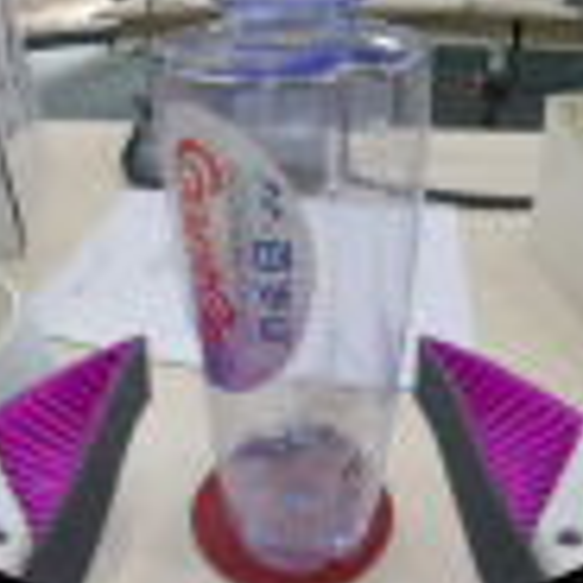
Work out how far point (3, 136) is from the camera's viewpoint.
a: 36.6 centimetres
b: 52.2 centimetres
Answer: a
If I'm looking through this camera, how far away is the red coaster seen at (288, 579)?
a: 34.7 centimetres
b: 21.5 centimetres
c: 90.5 centimetres
d: 56.0 centimetres
Answer: b
Point (104, 212) further away than point (421, 567)?
a: No
b: Yes
Answer: b
Say the depth of point (34, 142).
a: 51.5 centimetres
b: 24.1 centimetres
Answer: a
